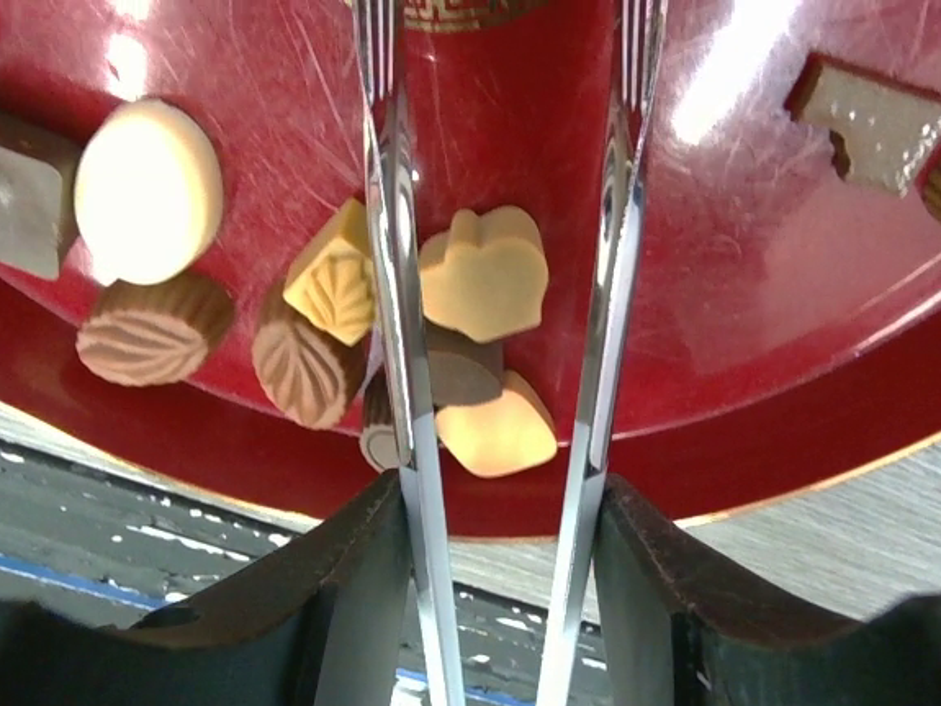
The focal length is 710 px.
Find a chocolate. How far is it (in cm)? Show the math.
Pixel: (153, 331)
Endpoints: (78, 341), (232, 320)
Size in pixels = sqrt((232 - 78)^2 + (341 - 320)^2) = 155 px
Real size ≈ 3.3 cm
Depth = focal length * real size / size in pixels = 710 * 3.3 / 155 = 15.1 cm
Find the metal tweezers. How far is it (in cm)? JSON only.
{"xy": [390, 197], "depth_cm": 10.8}
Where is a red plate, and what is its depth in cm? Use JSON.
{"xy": [799, 262], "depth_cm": 15.3}
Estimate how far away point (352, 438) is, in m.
0.193
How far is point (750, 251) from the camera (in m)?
0.152
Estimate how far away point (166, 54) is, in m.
0.130
